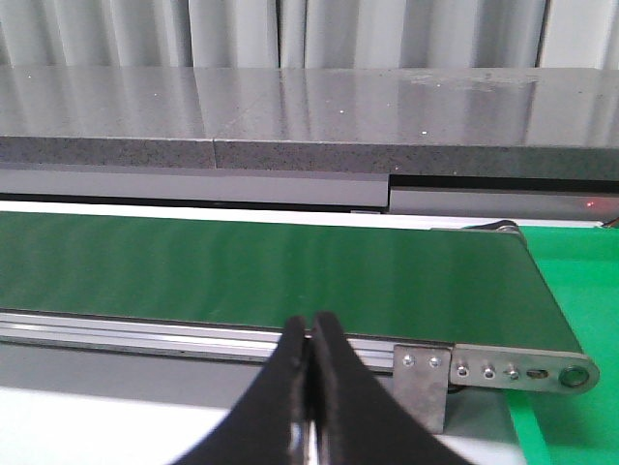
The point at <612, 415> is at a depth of 0.318 m.
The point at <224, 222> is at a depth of 0.440 m.
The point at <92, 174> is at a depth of 0.655 m.
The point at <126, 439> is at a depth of 0.313 m.
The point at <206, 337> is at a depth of 0.308 m.
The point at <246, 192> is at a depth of 0.635 m.
